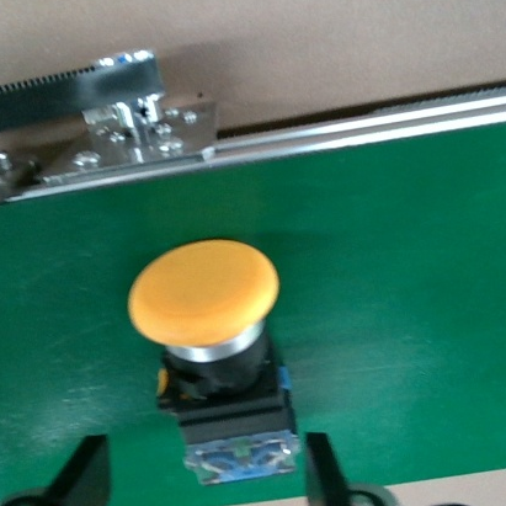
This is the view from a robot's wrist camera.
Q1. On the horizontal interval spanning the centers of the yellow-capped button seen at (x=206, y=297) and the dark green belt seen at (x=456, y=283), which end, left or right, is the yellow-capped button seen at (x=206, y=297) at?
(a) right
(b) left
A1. b

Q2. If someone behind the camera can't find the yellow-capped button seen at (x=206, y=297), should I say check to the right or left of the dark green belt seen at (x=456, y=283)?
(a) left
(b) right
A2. a

